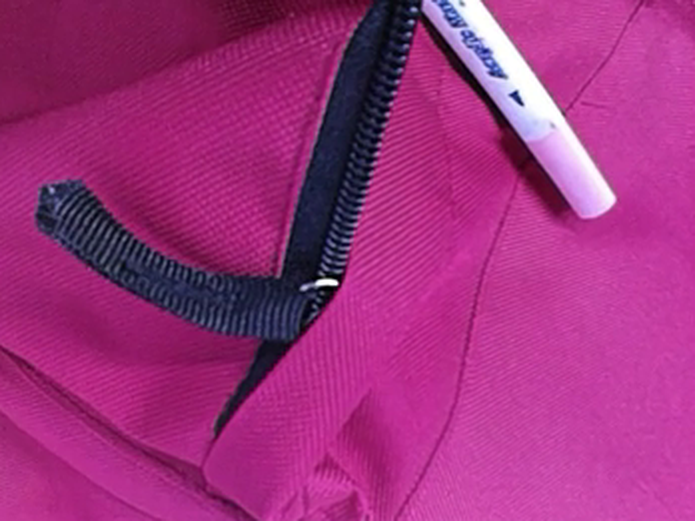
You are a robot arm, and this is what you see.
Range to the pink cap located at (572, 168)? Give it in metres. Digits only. 0.177
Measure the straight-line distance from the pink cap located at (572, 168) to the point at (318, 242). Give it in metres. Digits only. 0.099
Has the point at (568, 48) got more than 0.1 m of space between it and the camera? yes
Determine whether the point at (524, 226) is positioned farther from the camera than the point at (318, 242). yes
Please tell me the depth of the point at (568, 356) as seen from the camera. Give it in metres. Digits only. 0.183
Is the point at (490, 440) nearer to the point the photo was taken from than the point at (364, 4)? no
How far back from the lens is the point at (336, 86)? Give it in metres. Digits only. 0.096
